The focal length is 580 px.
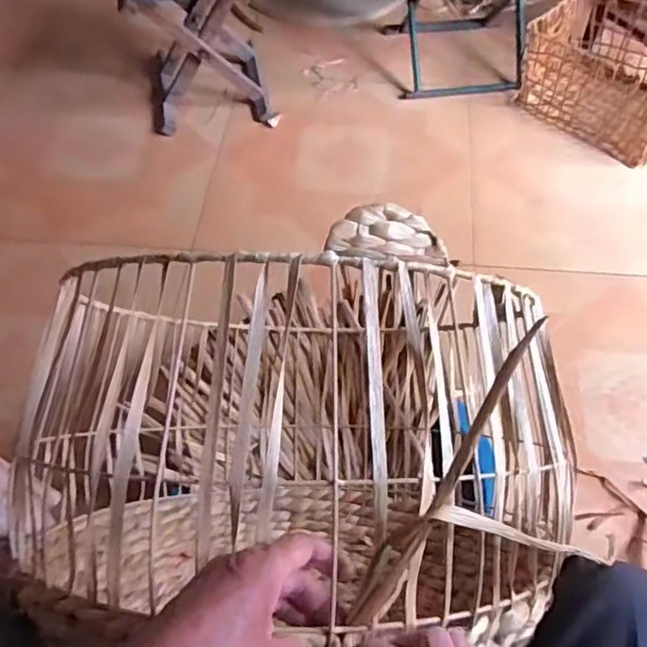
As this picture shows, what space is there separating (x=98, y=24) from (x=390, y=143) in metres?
0.865

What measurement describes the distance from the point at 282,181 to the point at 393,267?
102.1cm

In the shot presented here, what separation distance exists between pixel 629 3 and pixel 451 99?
0.478 metres

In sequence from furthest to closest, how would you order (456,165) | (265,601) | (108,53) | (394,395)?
(108,53) → (456,165) → (394,395) → (265,601)

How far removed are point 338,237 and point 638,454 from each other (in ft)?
2.758

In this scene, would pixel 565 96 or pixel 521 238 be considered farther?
pixel 565 96

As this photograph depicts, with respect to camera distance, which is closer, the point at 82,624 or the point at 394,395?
the point at 82,624

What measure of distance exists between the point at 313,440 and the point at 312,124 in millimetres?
857

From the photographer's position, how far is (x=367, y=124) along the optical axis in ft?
4.662

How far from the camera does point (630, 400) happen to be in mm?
1027

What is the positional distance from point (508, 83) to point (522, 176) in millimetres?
311

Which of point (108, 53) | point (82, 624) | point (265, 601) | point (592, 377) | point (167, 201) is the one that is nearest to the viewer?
point (265, 601)

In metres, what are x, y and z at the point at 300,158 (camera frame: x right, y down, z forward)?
(-0.048, -0.391, 1.395)

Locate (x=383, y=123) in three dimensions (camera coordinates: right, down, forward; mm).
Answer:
(153, -486, 1416)

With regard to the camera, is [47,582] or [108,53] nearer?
[47,582]

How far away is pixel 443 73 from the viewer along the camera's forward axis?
4.893 ft

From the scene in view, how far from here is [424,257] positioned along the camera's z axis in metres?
0.426

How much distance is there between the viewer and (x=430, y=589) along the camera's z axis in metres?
0.714

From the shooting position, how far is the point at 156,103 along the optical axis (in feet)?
4.661

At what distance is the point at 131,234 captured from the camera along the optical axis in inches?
44.32

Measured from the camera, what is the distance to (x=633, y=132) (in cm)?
125.7

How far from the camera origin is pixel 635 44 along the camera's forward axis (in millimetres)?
1395

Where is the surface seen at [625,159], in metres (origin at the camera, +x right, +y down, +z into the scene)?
(0.712, -0.384, 1.314)
